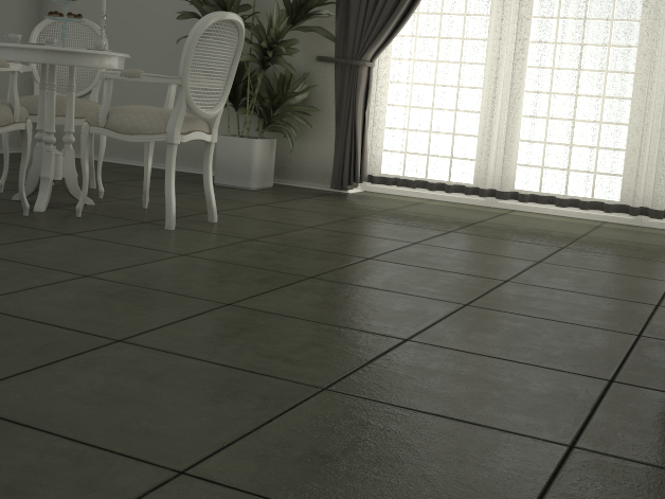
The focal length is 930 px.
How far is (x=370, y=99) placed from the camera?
21.1 feet

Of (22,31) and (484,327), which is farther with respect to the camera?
(22,31)

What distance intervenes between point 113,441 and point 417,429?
25.8 inches

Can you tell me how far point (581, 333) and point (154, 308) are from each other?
138cm

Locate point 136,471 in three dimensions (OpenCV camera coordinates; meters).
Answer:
(-0.36, 0.40, 1.72)

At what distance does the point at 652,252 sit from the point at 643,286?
3.67 ft

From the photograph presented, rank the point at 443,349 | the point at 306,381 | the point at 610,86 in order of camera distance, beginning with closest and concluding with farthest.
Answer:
the point at 306,381, the point at 443,349, the point at 610,86

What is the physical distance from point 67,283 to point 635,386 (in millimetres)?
1825

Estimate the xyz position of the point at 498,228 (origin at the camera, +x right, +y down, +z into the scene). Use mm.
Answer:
(971, -127, 5543)

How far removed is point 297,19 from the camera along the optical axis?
21.0 feet

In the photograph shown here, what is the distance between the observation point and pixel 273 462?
1.82 metres

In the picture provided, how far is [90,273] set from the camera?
333 cm

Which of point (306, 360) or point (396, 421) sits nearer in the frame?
point (396, 421)

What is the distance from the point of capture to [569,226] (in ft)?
19.5

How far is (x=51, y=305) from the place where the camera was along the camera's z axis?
284 centimetres

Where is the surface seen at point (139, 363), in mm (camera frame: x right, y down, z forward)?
(-485, 286, 2349)

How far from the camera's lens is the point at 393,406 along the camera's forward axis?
221 centimetres

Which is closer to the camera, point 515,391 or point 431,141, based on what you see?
point 515,391

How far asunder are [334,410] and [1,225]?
8.45 feet

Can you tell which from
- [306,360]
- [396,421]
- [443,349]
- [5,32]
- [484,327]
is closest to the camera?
[396,421]

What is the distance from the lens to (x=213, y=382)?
225 centimetres

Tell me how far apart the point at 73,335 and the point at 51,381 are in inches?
15.8

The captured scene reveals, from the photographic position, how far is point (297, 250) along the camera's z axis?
165 inches
